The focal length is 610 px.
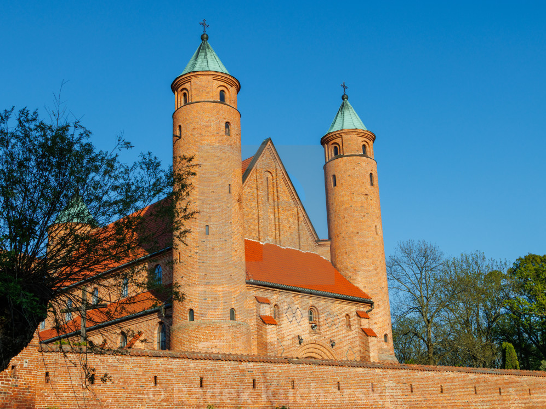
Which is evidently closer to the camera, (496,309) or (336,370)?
(336,370)

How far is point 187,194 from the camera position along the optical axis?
17.0 meters

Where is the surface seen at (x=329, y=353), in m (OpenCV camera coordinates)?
(2.66, 7.09, 28.84)

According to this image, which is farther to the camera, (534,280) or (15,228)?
(534,280)

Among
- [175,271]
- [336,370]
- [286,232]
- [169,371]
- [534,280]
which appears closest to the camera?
[169,371]

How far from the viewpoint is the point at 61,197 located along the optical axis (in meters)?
13.3

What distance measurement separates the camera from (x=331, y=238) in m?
34.4

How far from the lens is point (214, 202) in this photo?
25961 mm

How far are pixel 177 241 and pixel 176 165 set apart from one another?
3.29 meters

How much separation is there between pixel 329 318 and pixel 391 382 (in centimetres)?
743

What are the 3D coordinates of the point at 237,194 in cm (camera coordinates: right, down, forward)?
(-161, -44, 2722)

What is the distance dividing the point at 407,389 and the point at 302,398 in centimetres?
506

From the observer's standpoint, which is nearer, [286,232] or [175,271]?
[175,271]

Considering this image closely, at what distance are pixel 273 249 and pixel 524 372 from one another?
1285 cm

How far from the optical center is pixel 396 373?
74.4ft

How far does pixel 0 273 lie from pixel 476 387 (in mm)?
19802

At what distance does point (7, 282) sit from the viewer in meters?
11.9

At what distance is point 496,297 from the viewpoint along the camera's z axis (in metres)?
44.9

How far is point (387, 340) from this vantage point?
1262 inches

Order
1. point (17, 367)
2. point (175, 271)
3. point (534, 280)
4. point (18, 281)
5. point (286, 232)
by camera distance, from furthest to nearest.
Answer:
point (534, 280), point (286, 232), point (175, 271), point (17, 367), point (18, 281)

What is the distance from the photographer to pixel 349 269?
3311cm

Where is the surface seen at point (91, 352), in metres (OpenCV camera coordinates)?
(-4.58, 3.75, 15.28)

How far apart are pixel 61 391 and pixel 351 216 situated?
21405 millimetres
